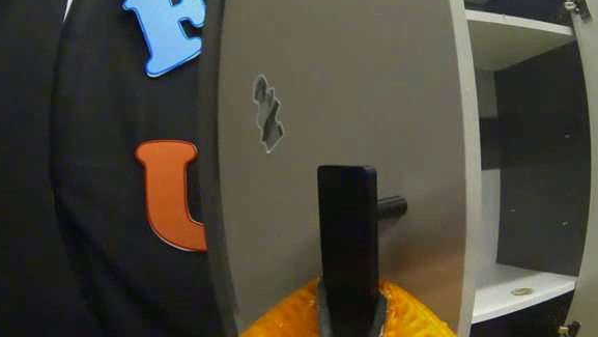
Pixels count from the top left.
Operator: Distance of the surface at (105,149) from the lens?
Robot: 0.686 metres
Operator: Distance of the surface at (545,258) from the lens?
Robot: 0.436 metres
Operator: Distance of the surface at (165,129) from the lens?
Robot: 0.708 metres
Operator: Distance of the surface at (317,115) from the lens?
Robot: 0.184 metres
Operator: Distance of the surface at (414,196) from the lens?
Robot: 0.137 metres
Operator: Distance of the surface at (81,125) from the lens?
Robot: 0.671 metres
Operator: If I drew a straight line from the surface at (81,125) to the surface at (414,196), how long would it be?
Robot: 0.797 metres
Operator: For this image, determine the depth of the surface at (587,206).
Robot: 0.334 metres
